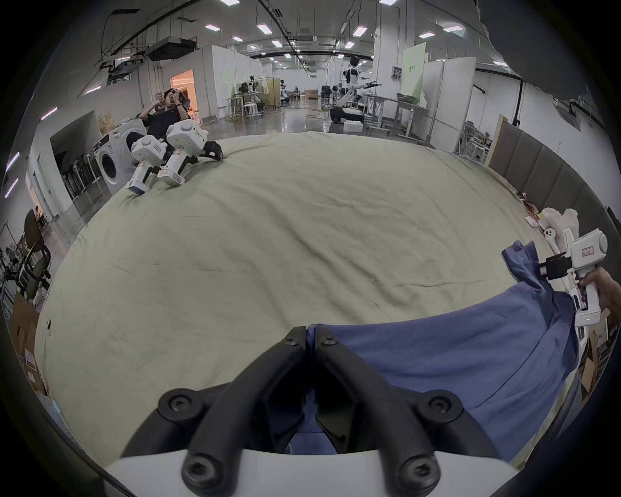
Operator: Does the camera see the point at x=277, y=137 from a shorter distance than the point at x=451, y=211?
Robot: No.
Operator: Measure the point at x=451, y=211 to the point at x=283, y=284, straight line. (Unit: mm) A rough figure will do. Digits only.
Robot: 393
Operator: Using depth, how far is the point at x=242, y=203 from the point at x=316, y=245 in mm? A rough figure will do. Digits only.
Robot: 174
